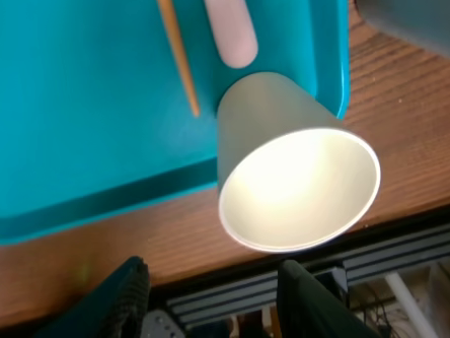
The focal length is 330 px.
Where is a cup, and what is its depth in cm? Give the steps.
Pixel: (326, 176)
Endpoints: (299, 87), (299, 250)
Span in pixels = 250 - 87 = 163 px
Physical span: about 8.6 cm
Depth = focal length * physical span / span in pixels = 330 * 8.6 / 163 = 17.4 cm
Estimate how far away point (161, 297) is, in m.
0.323
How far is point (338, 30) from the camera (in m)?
0.178
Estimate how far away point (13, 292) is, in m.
0.321
